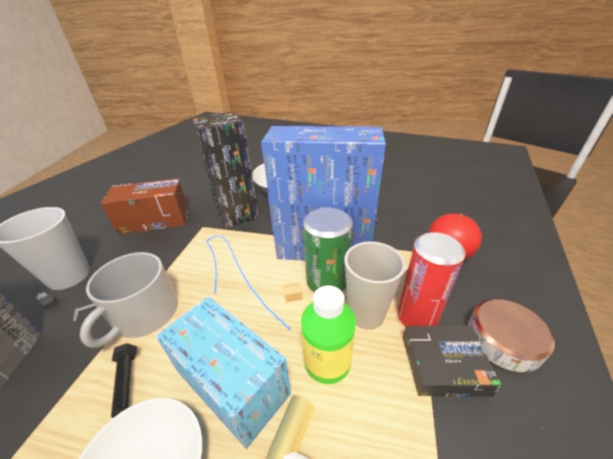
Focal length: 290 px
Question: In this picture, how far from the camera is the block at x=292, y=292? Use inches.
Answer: 16.8 in.

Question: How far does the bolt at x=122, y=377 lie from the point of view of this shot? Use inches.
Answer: 13.2 in.

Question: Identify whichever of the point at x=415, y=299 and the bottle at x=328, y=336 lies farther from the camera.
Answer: The point at x=415, y=299.

